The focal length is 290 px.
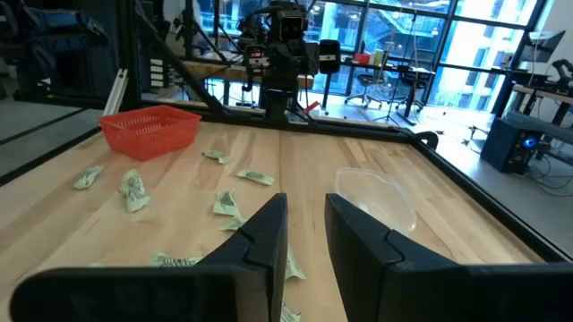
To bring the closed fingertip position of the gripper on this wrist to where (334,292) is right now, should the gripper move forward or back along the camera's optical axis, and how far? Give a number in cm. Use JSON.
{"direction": "forward", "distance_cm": 18.1}

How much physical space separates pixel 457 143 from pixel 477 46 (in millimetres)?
1476

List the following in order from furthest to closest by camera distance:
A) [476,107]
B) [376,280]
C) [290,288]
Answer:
[476,107] → [290,288] → [376,280]

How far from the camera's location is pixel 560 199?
2.626 m

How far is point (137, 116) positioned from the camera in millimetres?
573

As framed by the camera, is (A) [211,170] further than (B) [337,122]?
No

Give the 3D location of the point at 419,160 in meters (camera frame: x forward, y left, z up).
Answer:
(0.665, -0.308, -0.001)

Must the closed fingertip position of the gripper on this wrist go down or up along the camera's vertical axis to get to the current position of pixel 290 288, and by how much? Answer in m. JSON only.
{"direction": "down", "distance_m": 0.109}

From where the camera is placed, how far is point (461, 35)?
4009 mm

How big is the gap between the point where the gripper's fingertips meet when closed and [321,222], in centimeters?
30.0

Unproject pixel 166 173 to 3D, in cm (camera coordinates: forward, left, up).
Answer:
(46.5, 18.9, -2.2)

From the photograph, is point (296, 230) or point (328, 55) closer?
point (296, 230)

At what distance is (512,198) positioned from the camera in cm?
253.2

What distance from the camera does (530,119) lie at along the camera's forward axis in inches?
124.43

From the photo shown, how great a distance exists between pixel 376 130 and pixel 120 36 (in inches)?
26.32

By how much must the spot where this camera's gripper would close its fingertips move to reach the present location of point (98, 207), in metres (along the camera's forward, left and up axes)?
(0.258, 0.246, -0.041)

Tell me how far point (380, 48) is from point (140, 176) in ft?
14.137

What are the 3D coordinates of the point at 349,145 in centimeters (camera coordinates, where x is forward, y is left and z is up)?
(70.4, -15.7, 3.5)

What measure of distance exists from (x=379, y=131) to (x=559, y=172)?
3.402 metres

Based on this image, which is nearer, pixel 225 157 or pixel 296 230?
pixel 296 230

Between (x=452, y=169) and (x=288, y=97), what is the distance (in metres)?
0.407

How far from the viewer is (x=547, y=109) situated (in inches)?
129.58

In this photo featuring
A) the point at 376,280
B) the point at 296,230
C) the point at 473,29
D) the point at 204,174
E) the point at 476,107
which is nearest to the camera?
the point at 376,280

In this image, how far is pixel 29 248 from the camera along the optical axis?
293mm

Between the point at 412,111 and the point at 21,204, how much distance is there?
4.907 m

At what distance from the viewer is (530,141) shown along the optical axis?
2.981m

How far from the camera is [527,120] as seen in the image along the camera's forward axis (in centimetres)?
314.3
